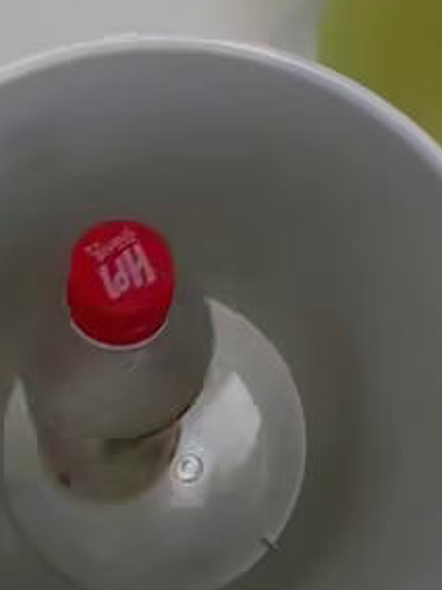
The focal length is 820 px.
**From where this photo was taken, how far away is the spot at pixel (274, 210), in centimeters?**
roughly 32.1 cm

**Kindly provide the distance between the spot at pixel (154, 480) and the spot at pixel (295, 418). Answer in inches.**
roughly 3.0 in

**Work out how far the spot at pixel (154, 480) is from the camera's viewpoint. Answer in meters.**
roughly 0.417 m

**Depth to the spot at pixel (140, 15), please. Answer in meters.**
roughly 0.470 m

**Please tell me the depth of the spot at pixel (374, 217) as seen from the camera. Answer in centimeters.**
roughly 27.7 cm

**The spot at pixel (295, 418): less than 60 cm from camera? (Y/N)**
Y

